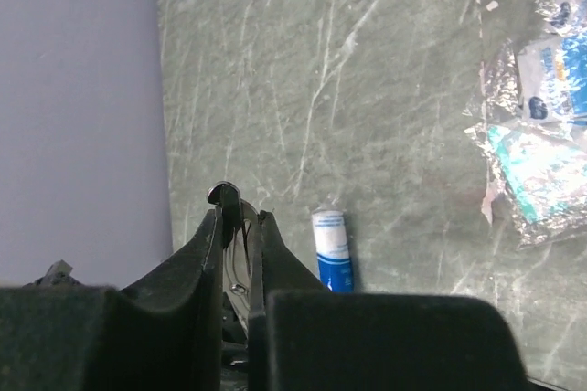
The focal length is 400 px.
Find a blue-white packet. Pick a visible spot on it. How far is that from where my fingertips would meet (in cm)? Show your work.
Where the fingertips would meet: pixel (243, 219), depth ≈ 14.9 cm
Blue-white packet: pixel (575, 73), depth ≈ 22.6 cm
Forward = object depth − fingertip depth = 22.6 − 14.9 = 7.7 cm
Right of the fingertips ≈ 18.8 cm
Down from the fingertips ≈ -7.4 cm
Distance = √(forward² + right² + down²) = √(7.7² + 18.8² + (-7.4)²) = 21.6 cm
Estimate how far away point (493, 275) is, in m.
0.280
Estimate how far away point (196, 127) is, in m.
0.589
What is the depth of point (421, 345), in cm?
3.0
